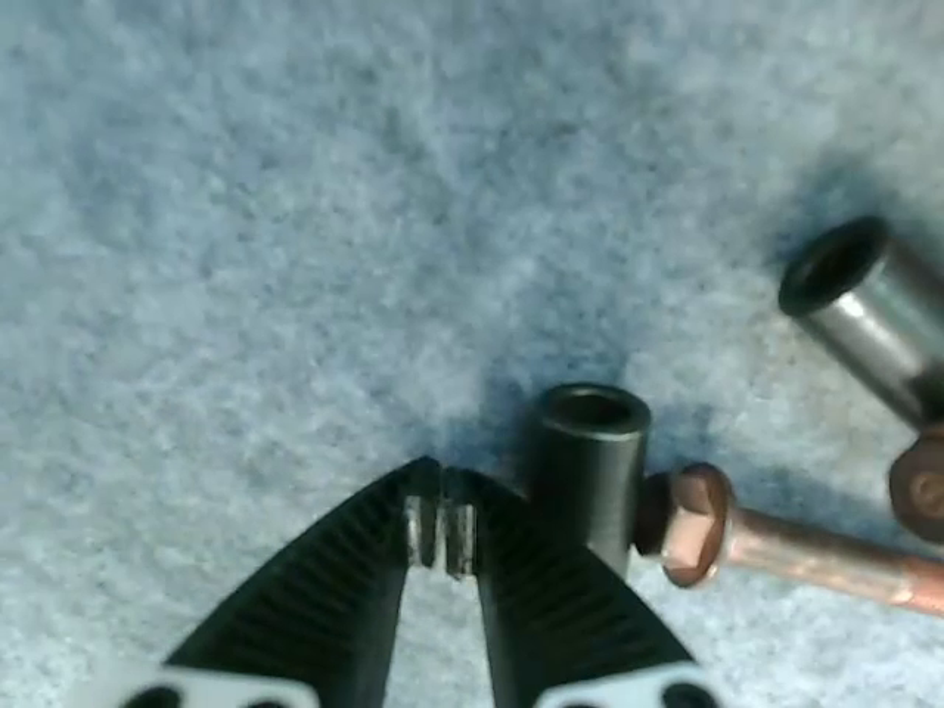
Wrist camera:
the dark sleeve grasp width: 0.7 inches
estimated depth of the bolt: 4.4 inches
